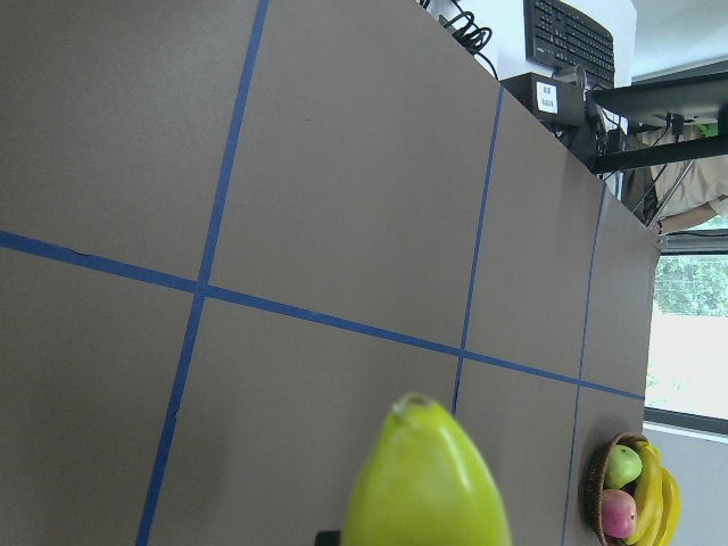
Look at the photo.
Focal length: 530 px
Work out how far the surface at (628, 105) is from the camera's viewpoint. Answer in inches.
38.5 inches
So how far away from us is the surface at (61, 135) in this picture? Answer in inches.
14.3 inches
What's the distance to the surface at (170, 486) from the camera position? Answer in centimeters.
42.1 centimeters
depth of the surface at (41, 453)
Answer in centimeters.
35.6 centimeters
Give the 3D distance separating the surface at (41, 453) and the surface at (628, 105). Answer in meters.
1.040 meters
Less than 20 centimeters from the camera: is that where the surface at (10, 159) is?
No
